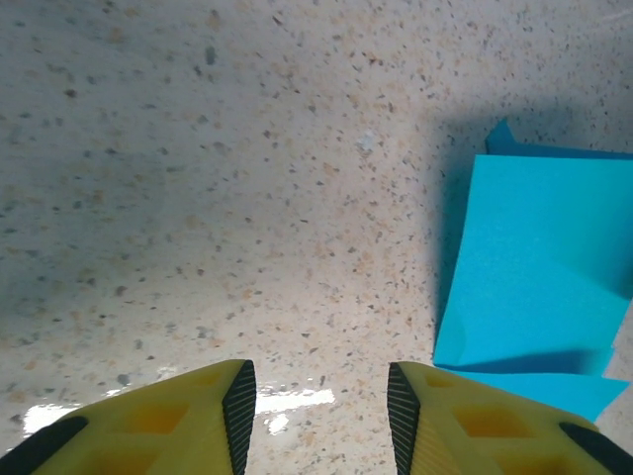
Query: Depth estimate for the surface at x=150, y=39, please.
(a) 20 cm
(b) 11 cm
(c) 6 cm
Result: b
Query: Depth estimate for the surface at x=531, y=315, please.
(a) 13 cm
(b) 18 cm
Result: b
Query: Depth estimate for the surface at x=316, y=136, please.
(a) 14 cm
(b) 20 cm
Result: a
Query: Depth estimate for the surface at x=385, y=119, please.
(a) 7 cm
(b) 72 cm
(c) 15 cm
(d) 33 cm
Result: c
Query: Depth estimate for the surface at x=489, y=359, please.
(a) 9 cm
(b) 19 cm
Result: b
